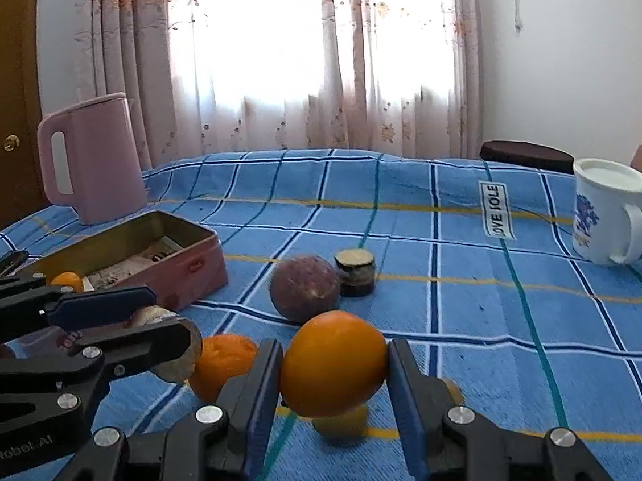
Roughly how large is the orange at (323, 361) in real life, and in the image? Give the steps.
Actual size ≈ 3.3 cm
Endpoints: (292, 339), (371, 396)
Apparent size = √((371 - 292)² + (396 - 339)²) = 97 px
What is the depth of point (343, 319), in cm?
11.4
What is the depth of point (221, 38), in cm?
105.3
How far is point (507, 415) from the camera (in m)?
0.158
